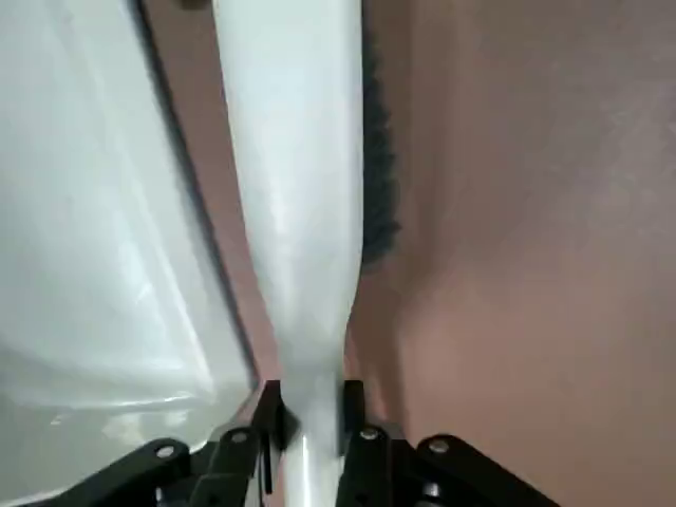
the point at (645,114) z-depth: 0.163 meters.
the point at (320,432) z-depth: 0.133 meters.
deeper of the point at (639,241) and the point at (245,165): The point at (639,241).
the point at (135,169) camera depth: 0.166 meters.
the point at (273,361) range from camera: 0.197 meters.
